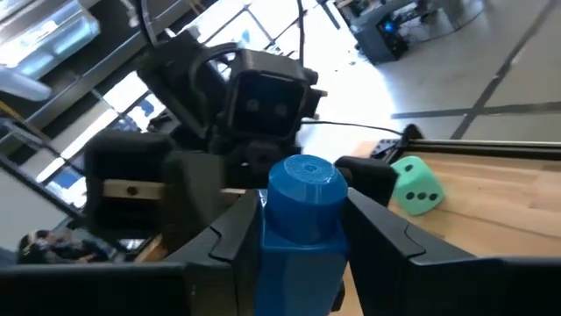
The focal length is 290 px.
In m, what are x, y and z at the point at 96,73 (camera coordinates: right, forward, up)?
(-2.484, 3.860, 1.133)

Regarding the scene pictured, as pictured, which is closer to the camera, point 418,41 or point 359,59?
point 418,41

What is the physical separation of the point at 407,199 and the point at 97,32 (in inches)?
177.88

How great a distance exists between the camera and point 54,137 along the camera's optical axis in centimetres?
383.3

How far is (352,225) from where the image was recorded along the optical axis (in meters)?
0.088

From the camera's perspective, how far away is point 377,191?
192 mm

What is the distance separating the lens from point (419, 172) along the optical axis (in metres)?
0.513

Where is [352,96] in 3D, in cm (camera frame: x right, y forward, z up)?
(87.3, 340.0, 70.8)

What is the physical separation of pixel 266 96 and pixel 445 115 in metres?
2.233

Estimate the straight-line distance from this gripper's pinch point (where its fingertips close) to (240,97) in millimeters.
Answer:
92

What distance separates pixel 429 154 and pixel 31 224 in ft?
14.404

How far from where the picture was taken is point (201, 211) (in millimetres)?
137

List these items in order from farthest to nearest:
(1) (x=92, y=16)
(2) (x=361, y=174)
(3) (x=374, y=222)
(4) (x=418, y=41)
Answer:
(1) (x=92, y=16) > (4) (x=418, y=41) > (2) (x=361, y=174) > (3) (x=374, y=222)

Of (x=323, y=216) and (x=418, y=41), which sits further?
(x=418, y=41)

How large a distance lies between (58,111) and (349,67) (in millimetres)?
4076

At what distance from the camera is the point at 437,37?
304.3 cm

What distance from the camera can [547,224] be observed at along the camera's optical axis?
15.39 inches

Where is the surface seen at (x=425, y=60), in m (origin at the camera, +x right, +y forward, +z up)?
(1.476, 2.866, 0.972)

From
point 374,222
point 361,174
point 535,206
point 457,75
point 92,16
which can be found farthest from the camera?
point 92,16

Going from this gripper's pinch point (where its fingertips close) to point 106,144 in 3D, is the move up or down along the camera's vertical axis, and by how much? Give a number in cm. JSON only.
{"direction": "up", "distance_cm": 2.5}

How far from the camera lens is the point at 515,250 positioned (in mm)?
394

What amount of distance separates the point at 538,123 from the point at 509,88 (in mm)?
434

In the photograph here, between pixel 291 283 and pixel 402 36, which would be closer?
pixel 291 283

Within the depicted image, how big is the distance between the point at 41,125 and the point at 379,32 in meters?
4.426

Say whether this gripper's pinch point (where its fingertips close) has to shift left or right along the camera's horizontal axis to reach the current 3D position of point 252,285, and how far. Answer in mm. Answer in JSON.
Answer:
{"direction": "left", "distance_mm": 18}

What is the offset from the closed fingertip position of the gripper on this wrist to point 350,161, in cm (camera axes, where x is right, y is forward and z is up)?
(3.6, 7.7, 1.5)

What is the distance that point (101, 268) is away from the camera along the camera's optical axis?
0.116 ft
